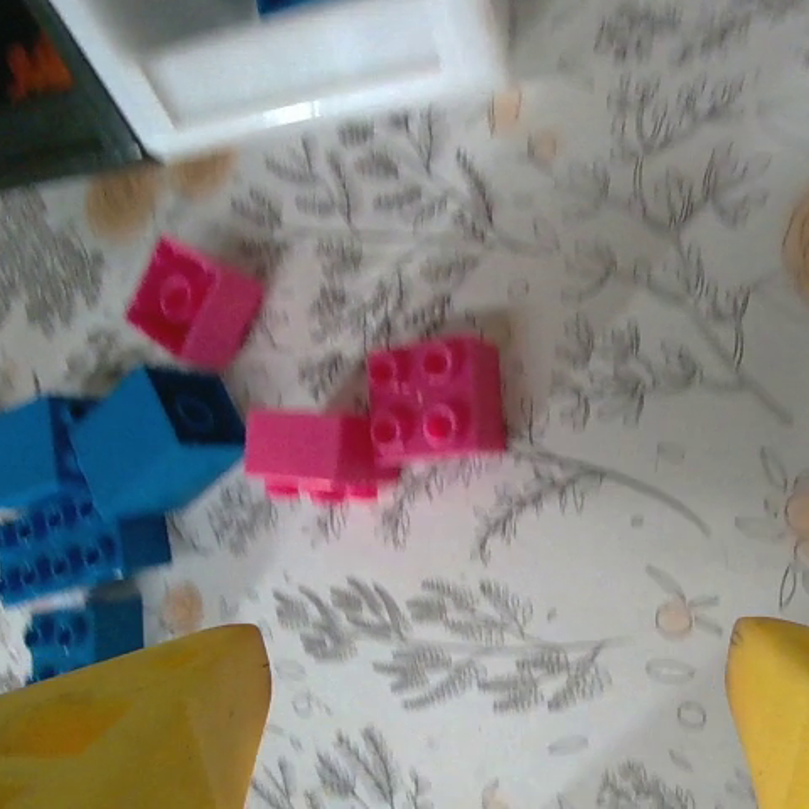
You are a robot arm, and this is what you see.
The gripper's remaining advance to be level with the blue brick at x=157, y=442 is 10.2 centimetres.
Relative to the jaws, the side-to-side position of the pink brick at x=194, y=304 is 9.4 centimetres to the left.
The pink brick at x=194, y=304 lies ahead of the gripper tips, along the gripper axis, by 13.3 centimetres.
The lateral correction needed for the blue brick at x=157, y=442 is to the left.
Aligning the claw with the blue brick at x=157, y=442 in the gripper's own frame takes 9.9 centimetres to the left and 2.0 centimetres down.
